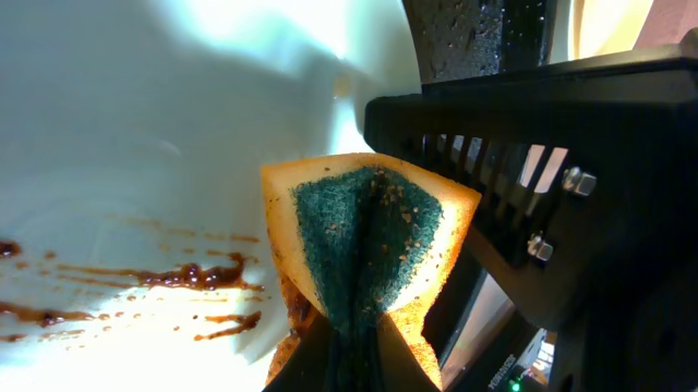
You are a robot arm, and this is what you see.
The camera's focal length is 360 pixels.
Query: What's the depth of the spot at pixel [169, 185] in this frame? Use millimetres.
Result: 87 mm
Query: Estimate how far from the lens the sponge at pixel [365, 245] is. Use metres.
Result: 0.082 m
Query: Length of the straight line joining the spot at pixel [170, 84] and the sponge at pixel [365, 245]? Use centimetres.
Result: 5.8 cm
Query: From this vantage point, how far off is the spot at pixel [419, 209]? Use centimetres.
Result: 7.9 cm
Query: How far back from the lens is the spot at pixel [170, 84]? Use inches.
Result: 3.1 in
